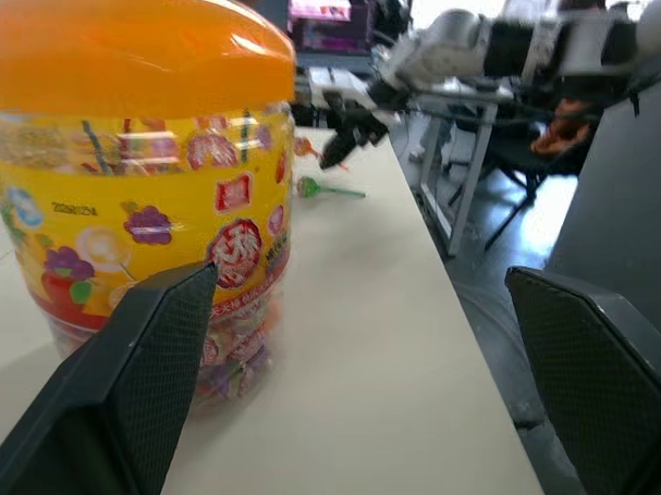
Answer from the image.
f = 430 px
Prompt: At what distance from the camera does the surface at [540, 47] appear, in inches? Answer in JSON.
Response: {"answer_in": 14.7}

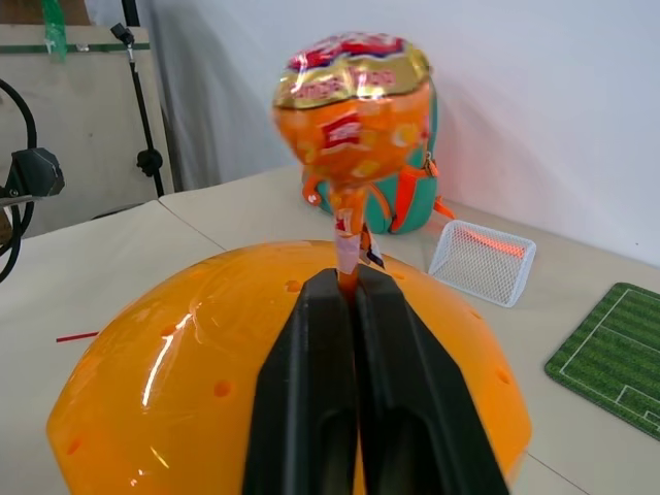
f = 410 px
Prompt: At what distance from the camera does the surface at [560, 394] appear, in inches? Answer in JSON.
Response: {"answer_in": 13.9}

